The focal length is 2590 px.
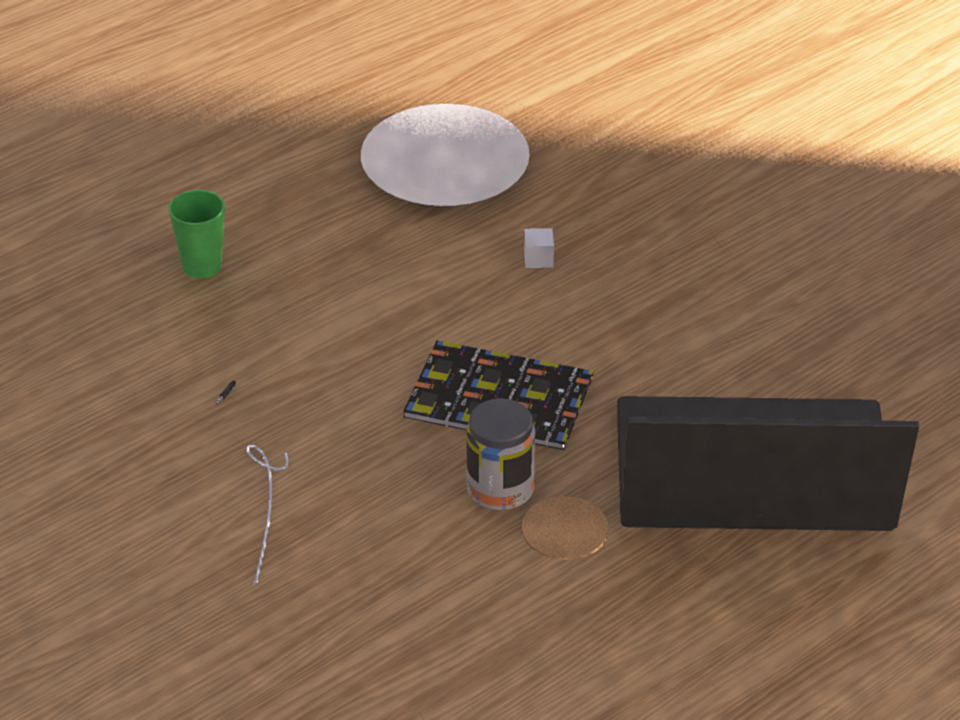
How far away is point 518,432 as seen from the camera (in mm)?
2921

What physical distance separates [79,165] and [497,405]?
0.826m

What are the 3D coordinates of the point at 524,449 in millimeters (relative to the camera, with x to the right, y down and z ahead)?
(50, 101, 2931)

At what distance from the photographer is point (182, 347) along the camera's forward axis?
320.1cm

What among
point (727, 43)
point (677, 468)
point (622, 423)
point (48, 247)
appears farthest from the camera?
point (727, 43)

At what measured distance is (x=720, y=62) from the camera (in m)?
3.659

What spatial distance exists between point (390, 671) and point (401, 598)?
0.355 feet

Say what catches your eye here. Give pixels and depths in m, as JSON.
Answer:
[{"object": "cup", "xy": [198, 231], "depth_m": 3.238}]

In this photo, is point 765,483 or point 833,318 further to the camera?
point 833,318

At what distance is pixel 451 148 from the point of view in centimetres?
350.0

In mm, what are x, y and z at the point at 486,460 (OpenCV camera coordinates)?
(7, 114, 2933)

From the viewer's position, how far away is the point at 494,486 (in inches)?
116.38

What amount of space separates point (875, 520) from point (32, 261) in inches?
44.70

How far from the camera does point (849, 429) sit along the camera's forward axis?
280.9 centimetres

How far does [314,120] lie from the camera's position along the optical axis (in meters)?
3.555

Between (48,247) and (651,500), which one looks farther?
(48,247)

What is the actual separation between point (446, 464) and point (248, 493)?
0.769 feet

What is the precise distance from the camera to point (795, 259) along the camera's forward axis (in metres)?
3.330
